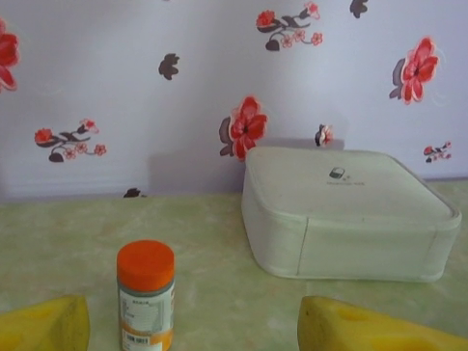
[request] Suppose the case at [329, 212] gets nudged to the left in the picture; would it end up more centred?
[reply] yes
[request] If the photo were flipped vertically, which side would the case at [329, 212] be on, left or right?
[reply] right
